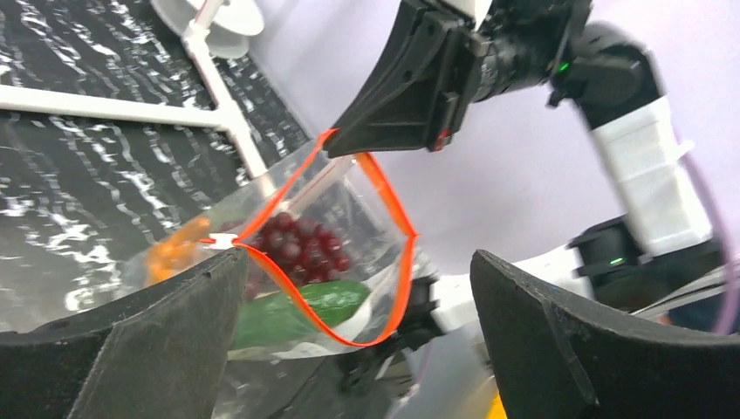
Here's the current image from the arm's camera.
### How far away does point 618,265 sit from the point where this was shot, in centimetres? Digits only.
41.7

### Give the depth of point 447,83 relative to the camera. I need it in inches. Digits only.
10.7

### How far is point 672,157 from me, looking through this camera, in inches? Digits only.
13.2

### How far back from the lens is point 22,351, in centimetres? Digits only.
5.2

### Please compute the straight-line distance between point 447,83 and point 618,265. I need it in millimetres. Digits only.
308

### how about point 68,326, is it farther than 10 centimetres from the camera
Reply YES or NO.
NO

